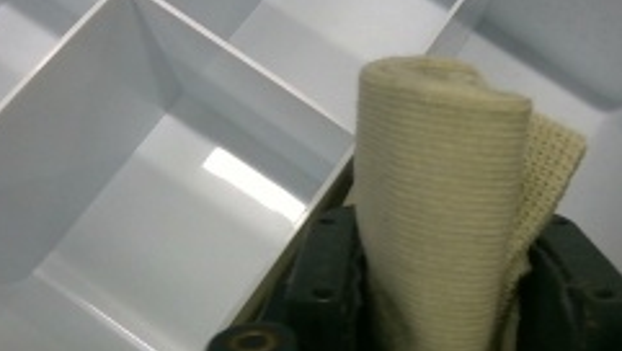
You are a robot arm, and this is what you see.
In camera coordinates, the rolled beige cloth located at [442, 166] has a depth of 7.0 centimeters.
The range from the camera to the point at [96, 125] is 14.8 centimeters.
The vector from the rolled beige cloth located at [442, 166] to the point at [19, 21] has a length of 16.3 centimeters.
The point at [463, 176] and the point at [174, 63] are 10.7 centimeters apart.
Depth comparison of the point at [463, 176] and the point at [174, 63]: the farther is the point at [174, 63].
